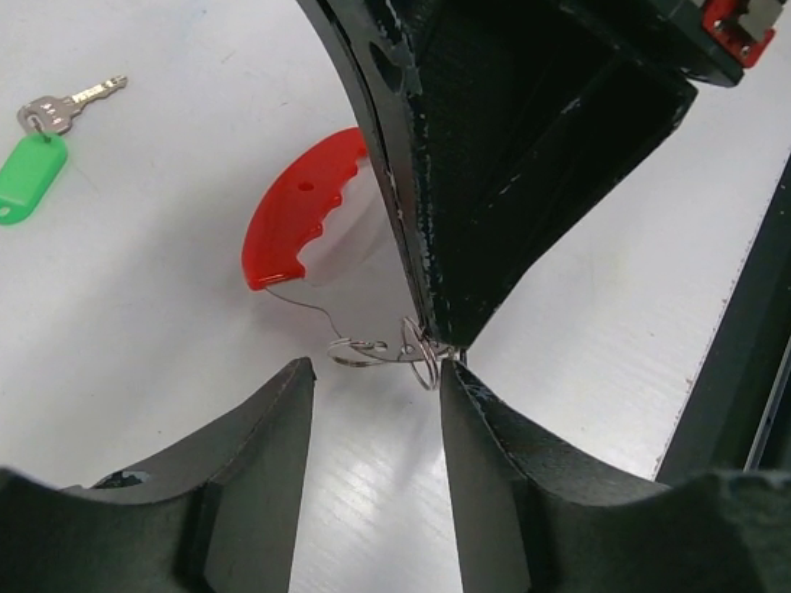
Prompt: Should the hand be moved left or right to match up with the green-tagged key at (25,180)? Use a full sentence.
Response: To line up with the green-tagged key at (25,180), the gripper must shift left.

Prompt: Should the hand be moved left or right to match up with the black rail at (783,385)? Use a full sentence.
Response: To line up with the black rail at (783,385), the gripper must shift right.

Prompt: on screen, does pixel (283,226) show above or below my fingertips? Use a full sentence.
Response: In the picture, pixel (283,226) is above the fingertips.

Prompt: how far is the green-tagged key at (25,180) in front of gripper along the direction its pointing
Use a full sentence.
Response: Along the gripper's pointing direction, the green-tagged key at (25,180) lies ahead of the fingertips by 11.9cm.

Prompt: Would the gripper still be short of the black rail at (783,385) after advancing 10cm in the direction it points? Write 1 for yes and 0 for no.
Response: 0

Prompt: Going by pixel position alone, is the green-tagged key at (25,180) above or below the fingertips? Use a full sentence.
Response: In the camera image, the green-tagged key at (25,180) is above the fingertips.

